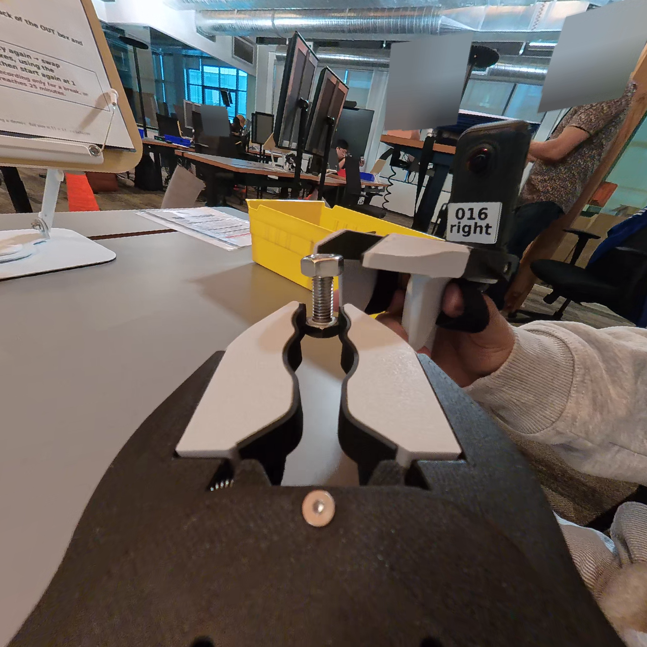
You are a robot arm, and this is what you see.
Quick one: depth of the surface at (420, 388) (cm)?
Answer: 8
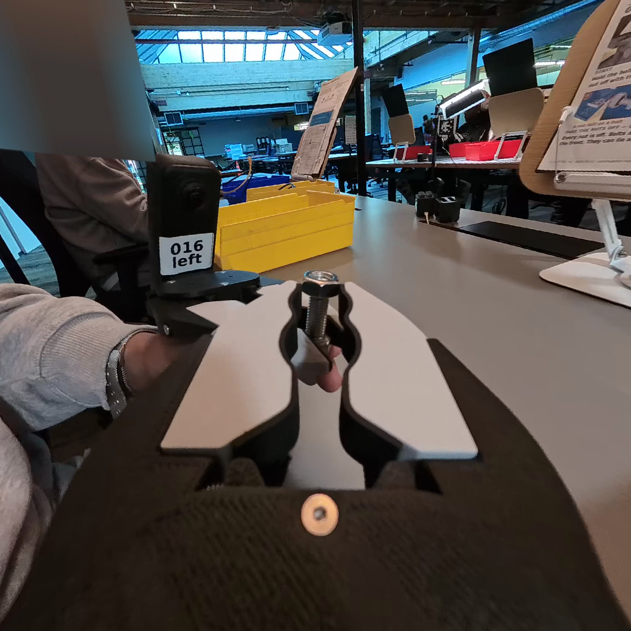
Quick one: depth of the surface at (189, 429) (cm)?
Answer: 7
